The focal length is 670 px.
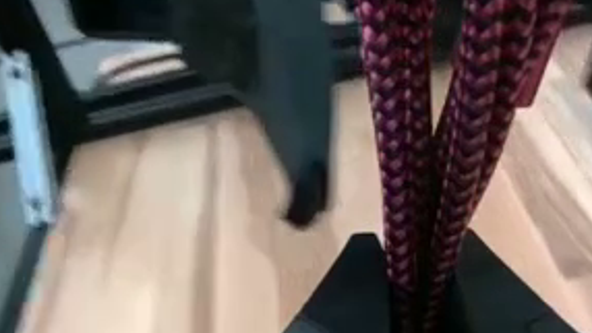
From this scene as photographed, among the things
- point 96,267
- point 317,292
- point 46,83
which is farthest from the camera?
point 46,83

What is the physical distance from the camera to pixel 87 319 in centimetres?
49.1

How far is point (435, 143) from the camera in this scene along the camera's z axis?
0.084 metres

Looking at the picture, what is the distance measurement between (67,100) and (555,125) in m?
0.456

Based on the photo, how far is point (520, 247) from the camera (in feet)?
1.449

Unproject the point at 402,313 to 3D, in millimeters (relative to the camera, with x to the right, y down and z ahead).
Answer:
(13, 18, 84)

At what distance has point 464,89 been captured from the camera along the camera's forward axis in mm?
78

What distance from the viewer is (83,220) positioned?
589 millimetres

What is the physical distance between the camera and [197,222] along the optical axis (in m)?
0.549

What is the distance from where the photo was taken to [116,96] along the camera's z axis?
721 mm

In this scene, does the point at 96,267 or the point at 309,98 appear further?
the point at 96,267

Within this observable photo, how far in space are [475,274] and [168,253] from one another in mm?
461

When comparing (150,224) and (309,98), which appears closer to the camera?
(309,98)

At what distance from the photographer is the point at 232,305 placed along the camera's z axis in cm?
46.6

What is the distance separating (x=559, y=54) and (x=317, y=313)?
1.976ft

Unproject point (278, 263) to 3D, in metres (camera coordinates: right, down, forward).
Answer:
(-0.012, 0.070, 0.486)

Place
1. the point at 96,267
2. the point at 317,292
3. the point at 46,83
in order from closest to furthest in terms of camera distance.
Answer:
1. the point at 317,292
2. the point at 96,267
3. the point at 46,83

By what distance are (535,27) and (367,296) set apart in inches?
1.44

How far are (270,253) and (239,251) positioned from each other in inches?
0.98

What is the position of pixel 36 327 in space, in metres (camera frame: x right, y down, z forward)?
(-0.188, 0.117, 0.497)

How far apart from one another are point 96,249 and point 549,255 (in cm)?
34.8

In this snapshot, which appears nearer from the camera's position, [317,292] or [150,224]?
[317,292]

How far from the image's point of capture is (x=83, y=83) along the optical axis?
74.3 centimetres
